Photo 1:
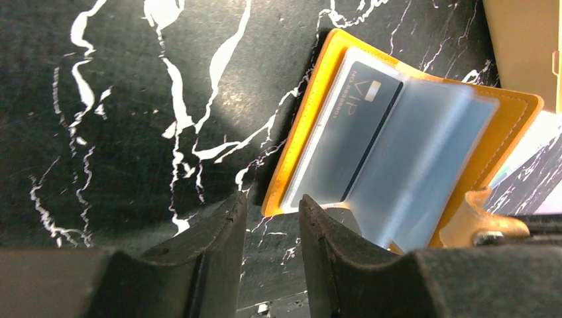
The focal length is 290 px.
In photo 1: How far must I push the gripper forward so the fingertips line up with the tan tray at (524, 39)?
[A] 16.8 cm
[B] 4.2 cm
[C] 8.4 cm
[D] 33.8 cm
C
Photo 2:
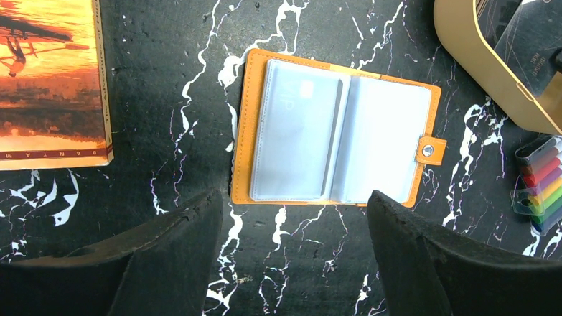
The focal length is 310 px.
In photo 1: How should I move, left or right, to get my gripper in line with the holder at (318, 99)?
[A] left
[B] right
B
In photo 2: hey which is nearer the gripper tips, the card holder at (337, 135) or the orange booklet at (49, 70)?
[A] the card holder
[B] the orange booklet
A
